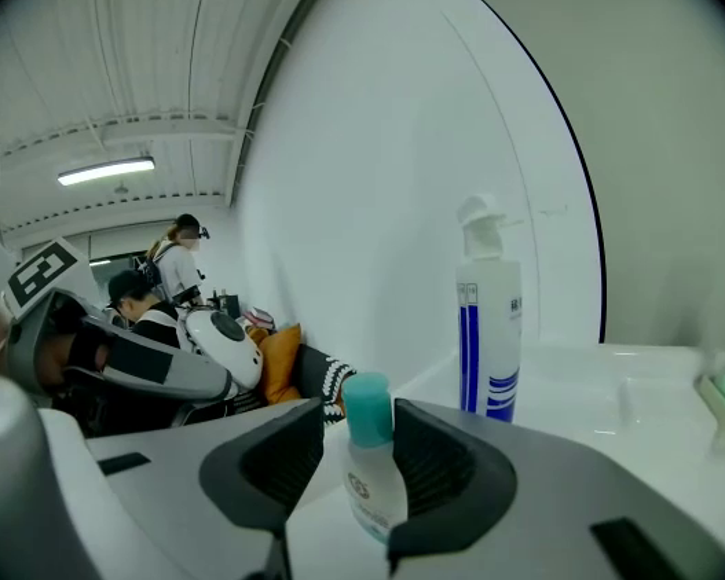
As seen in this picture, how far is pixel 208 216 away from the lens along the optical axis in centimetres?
341.0

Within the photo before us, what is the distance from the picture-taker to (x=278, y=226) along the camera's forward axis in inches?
50.14

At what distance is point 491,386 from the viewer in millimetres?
160

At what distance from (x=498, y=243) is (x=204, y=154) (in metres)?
3.601

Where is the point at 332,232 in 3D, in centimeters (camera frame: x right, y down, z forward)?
(-11.0, -20.8, 73.9)

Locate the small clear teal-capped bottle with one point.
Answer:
(372, 474)

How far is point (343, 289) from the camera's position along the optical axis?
2.375 ft

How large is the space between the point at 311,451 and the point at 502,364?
0.543 feet

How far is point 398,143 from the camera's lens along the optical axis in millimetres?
447

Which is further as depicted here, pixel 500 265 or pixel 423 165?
pixel 423 165

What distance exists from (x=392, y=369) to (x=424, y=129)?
0.603m

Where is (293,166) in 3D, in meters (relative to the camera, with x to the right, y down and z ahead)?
(-0.361, -0.657, 0.988)

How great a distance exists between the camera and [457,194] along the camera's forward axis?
0.358 meters

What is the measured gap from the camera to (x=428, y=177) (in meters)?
0.400

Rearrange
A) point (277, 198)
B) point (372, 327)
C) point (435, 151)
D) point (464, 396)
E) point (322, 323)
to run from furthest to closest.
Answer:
point (277, 198)
point (322, 323)
point (372, 327)
point (435, 151)
point (464, 396)

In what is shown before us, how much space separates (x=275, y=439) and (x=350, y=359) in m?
0.708

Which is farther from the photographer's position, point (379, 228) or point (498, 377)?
point (379, 228)

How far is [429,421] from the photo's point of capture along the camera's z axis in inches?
3.01
